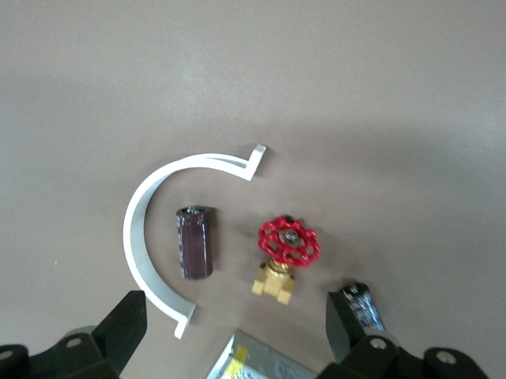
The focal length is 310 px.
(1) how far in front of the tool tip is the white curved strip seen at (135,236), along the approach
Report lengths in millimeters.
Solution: Approx. 127 millimeters.
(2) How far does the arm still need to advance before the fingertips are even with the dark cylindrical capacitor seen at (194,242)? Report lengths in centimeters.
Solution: About 10.3 centimeters.
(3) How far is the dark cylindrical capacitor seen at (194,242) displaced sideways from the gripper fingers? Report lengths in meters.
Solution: 0.043 meters left, roughly.
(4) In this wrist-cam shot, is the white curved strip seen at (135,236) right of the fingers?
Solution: No
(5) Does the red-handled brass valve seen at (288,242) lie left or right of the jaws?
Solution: Right, as far as I can tell.
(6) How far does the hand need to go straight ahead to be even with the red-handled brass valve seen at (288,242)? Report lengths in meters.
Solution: That'd be 0.080 meters.
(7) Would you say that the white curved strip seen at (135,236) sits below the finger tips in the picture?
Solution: No.
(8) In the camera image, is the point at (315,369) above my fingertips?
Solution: No.
